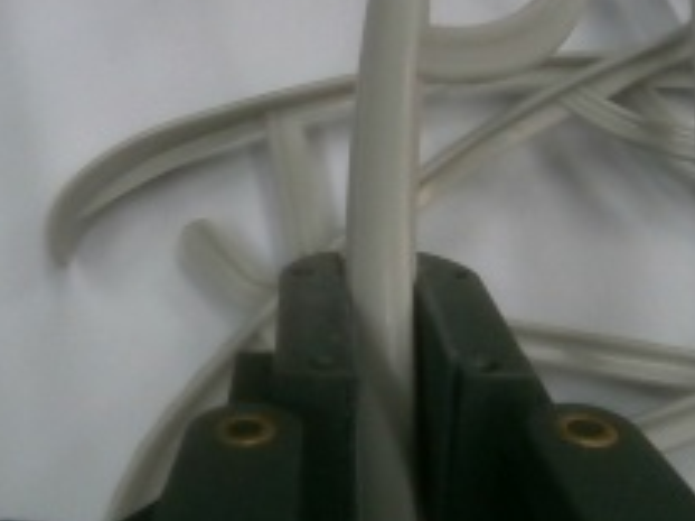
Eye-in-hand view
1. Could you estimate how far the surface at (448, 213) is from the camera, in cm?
21.4 centimeters
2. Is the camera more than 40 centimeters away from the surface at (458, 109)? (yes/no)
No
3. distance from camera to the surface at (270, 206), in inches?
8.3 inches
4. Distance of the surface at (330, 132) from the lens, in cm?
22.0 centimeters
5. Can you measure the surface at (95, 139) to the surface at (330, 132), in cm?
7.0 centimeters
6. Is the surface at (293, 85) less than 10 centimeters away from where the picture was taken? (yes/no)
No
